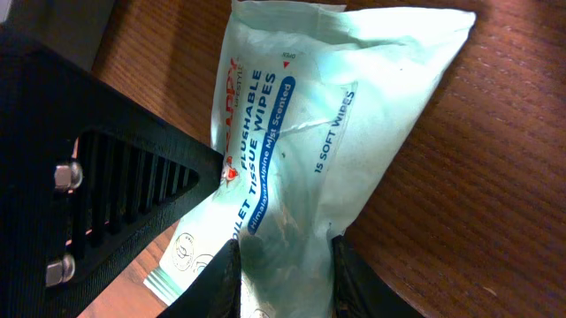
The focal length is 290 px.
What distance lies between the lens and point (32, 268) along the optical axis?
0.053m

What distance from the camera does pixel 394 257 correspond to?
94mm

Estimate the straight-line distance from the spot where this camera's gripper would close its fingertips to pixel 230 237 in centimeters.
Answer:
2.4

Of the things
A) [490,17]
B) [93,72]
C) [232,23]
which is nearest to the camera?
[490,17]

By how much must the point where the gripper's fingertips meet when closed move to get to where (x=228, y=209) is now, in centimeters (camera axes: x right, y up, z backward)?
(-1.9, 1.5, -1.4)

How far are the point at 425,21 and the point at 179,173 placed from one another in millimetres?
87

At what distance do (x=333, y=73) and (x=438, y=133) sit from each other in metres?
0.038

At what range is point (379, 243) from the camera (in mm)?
96

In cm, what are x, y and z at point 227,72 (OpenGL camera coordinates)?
(-2.0, 3.2, -10.8)

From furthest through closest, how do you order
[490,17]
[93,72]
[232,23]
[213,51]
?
[93,72] → [213,51] → [232,23] → [490,17]

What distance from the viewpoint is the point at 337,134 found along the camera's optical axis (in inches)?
3.55

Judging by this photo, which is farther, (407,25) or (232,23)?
(232,23)

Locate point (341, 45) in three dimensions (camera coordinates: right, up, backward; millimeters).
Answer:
(20, 36, -91)

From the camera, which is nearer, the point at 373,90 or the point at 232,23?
the point at 373,90

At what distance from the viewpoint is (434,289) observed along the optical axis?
3.50 inches

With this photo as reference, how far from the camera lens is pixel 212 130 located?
0.116 meters

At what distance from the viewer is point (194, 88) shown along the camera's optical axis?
13.4 centimetres

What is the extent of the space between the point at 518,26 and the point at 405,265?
7.8 cm

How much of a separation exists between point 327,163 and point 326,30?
0.143 feet

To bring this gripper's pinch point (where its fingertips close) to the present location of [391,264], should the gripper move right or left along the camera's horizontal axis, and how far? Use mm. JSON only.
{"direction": "right", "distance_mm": 37}

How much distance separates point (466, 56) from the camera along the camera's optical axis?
3.40 inches

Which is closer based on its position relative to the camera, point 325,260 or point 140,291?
point 325,260

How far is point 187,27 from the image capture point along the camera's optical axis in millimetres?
137

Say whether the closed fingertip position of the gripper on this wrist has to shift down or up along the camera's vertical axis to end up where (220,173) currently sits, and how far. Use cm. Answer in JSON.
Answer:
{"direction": "up", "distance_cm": 2.9}

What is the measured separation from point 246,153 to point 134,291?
0.108m

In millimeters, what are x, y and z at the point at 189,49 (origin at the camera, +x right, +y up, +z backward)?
(-43, 52, -136)
